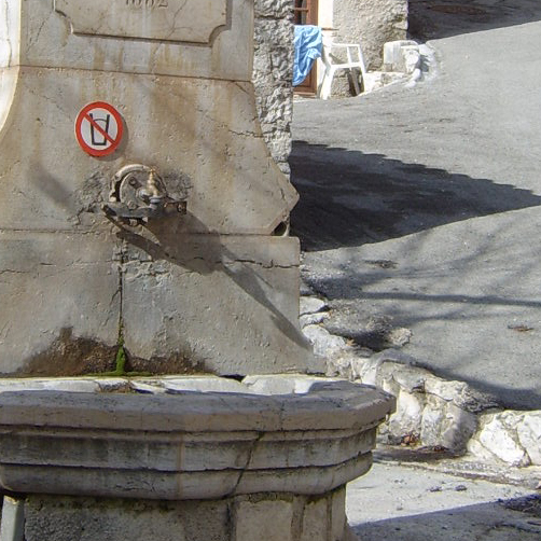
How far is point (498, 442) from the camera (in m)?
7.234
